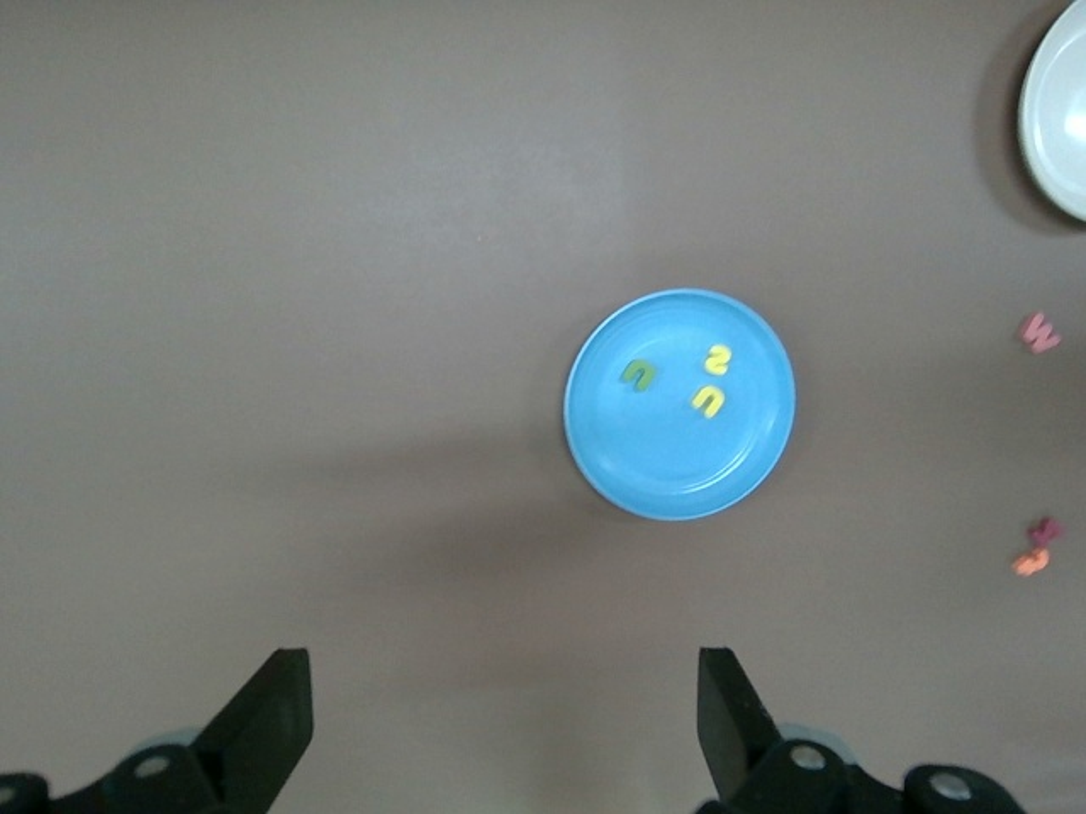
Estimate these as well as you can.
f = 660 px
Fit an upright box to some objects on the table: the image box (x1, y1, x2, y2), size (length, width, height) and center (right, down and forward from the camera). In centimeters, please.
1. blue plate: [565, 290, 796, 521], [19.6, 19.1, 2.0], [11.7, -0.1, 56.9] cm

